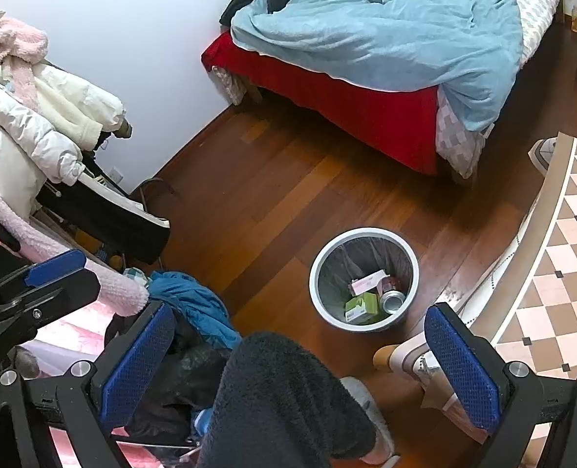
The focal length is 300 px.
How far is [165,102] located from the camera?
1.550 metres

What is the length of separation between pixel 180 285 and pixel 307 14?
1125 millimetres

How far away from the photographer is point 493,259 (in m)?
0.770

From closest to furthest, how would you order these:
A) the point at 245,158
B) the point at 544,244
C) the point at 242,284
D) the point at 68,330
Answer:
the point at 544,244 < the point at 68,330 < the point at 242,284 < the point at 245,158

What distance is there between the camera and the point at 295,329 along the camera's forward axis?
36.99 inches

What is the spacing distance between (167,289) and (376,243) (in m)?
0.653

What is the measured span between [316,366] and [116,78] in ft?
5.482

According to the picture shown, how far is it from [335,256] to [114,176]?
1.492m

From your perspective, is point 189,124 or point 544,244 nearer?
point 544,244

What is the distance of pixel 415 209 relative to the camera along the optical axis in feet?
3.204

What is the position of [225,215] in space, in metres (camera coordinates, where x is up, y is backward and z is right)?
(0.081, -1.355, -0.287)

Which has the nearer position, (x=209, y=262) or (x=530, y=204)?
(x=530, y=204)

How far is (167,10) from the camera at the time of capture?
1223 mm

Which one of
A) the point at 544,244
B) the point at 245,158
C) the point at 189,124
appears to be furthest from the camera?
the point at 189,124

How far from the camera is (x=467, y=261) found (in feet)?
2.655

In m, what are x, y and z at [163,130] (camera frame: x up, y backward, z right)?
(0.620, -1.640, -0.761)

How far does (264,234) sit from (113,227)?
1.918ft

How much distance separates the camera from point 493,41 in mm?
501

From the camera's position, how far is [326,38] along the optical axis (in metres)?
0.784

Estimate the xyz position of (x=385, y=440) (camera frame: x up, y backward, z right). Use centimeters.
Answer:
(-52.8, -60.1, 23.8)

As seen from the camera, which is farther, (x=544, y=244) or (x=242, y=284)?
(x=242, y=284)

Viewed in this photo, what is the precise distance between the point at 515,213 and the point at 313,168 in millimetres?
835

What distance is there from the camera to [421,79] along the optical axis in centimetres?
62.4
